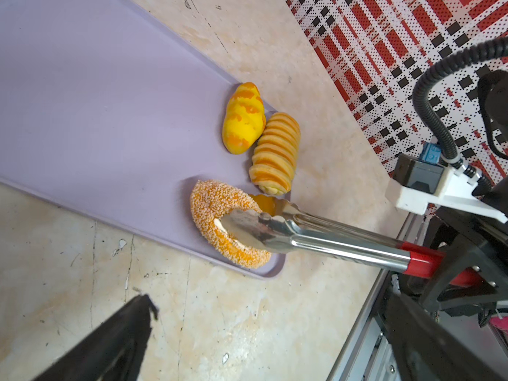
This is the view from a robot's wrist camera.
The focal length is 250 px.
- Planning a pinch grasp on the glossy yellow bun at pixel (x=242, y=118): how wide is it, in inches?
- 2.3 in
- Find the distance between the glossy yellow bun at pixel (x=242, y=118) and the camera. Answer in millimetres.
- 343 mm
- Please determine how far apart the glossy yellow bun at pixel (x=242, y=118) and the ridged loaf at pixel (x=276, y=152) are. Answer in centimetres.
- 6.5 cm
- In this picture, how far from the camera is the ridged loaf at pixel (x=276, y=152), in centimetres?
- 35.3 cm
